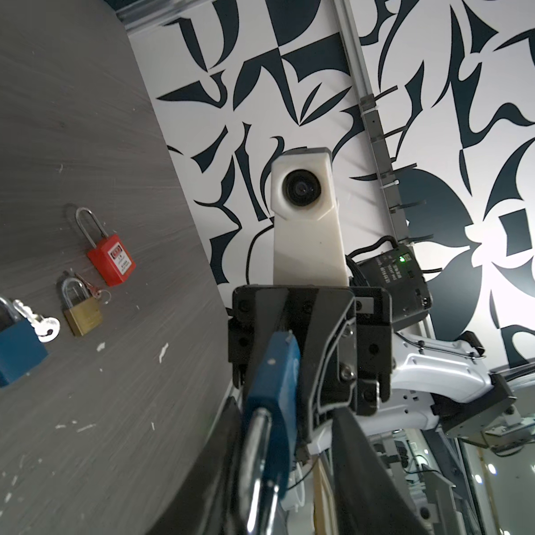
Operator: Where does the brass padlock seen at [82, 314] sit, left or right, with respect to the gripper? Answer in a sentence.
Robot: Measured against the claw, the brass padlock seen at [82, 314] lies left.
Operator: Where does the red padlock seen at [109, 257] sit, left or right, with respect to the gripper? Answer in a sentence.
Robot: Measured against the claw, the red padlock seen at [109, 257] lies left.
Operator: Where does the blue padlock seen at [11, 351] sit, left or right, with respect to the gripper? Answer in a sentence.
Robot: Measured against the claw, the blue padlock seen at [11, 351] lies left.
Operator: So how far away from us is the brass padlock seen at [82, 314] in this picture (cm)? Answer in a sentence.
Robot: In camera coordinates, the brass padlock seen at [82, 314] has a depth of 29.6 centimeters.
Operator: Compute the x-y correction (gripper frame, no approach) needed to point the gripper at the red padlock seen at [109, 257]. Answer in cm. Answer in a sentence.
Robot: Aligning the claw with the red padlock seen at [109, 257] in the gripper frame takes 19.7 centimeters left and 6.7 centimeters down.
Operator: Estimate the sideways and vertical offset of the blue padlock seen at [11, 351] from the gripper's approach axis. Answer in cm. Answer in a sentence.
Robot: Aligning the claw with the blue padlock seen at [11, 351] in the gripper frame takes 20.0 centimeters left and 7.0 centimeters down.
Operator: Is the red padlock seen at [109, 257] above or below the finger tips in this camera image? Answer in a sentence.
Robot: The red padlock seen at [109, 257] appears above the finger tips in the camera image.
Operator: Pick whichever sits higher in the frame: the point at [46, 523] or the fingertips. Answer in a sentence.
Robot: In the frame, the fingertips appear higher than the point at [46, 523].
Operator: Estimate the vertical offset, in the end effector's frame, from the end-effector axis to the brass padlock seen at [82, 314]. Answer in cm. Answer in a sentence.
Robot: The TCP, moving up or down in the gripper's own frame to center on the brass padlock seen at [82, 314], needs to go 9.4 centimeters down.
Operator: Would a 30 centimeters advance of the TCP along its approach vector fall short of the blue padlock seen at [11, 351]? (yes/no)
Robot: No
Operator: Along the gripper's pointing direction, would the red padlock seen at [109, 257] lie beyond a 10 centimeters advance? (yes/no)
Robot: Yes
